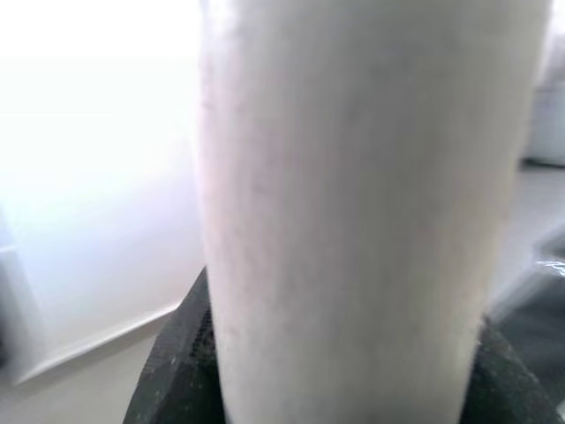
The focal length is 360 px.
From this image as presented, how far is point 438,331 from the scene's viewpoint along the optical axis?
6.1 centimetres

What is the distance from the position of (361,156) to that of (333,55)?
0.01m

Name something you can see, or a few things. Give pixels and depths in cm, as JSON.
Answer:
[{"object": "leg", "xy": [352, 221], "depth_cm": 5.2}]

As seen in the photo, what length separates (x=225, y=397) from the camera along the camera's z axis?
0.06 meters

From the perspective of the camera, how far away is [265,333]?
0.198ft

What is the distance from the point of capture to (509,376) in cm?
6.2

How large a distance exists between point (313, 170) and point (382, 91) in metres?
0.01

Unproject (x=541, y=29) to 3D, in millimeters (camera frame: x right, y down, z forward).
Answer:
(38, -26, 53)

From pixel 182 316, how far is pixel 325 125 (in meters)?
0.04

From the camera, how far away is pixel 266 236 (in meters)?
0.06

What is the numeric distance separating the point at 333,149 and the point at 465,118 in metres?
0.02

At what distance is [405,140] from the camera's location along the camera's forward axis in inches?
1.92

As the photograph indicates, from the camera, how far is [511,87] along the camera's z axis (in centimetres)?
5.1

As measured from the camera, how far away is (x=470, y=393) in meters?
0.07

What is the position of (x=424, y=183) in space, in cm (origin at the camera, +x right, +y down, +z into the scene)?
(2.0, -0.4, 5.1)
